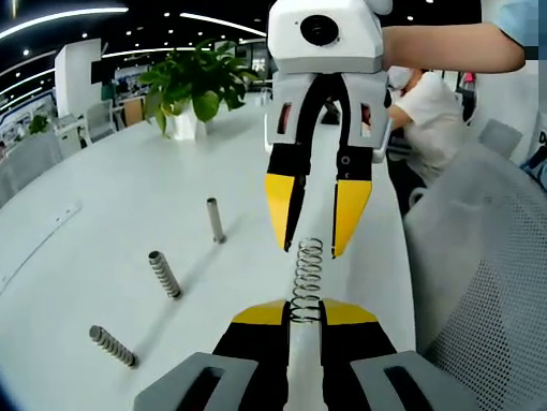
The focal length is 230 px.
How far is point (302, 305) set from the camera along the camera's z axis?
0.382 ft

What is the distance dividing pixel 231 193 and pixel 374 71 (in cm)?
29.0

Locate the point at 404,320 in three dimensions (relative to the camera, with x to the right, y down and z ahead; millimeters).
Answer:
(120, 109, 167)

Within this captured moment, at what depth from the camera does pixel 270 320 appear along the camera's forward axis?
85 mm

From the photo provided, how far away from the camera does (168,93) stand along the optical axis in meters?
0.519

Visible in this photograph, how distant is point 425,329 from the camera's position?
17.2 cm

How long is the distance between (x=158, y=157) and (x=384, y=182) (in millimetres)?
546

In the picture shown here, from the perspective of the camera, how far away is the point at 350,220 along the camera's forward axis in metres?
0.125

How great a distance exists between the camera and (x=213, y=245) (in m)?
0.268

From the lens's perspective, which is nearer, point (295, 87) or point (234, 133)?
point (295, 87)

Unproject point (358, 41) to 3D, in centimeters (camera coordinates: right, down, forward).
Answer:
(4.8, -9.9, 10.3)

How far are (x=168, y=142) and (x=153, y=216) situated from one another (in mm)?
419

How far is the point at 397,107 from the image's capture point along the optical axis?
680 mm

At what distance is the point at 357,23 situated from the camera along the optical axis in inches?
3.66

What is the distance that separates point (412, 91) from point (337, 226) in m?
0.796

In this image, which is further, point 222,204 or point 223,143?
point 223,143

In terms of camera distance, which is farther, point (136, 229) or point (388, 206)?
point (388, 206)

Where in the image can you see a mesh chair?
[503, 274]
